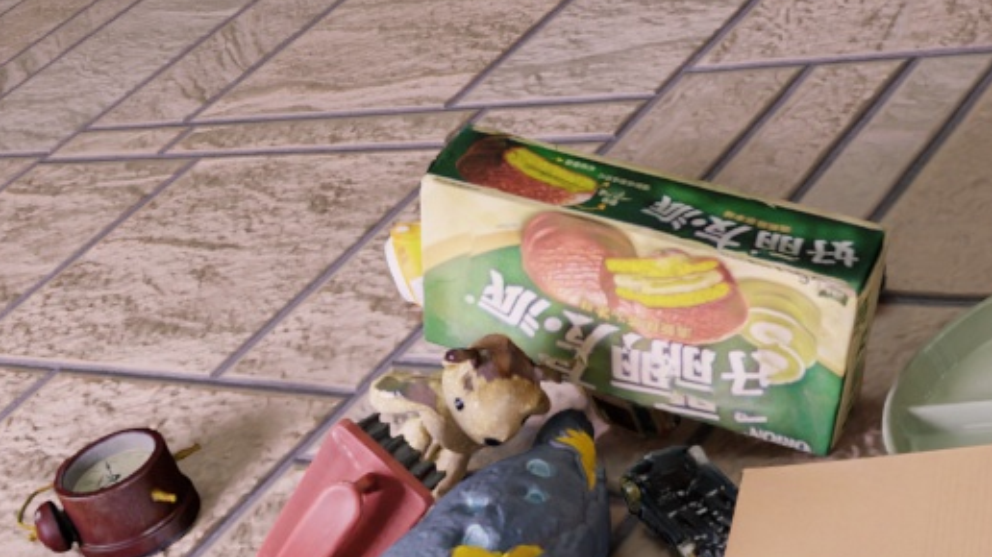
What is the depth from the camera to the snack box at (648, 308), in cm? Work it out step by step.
Opposite edges: (418, 234), (864, 343)
Real size parallel to the image plane ≈ 24.3 cm
Size in pixels = √((864 - 418)² + (343 - 234)²) = 459 px
Focal length ≈ 1760 px
Distance = focal length · real size / size in pixels = 1760 · 24.3 / 459 = 93.2 cm
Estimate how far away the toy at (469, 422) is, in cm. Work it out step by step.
Opposite edges: (401, 440), (521, 350)
Real size parallel to the image plane ≈ 8.2 cm
Size in pixels = √((521 - 401)² + (440 - 350)²) = 150 px
Distance = focal length · real size / size in pixels = 1760 · 8.2 / 150 = 96.2 cm
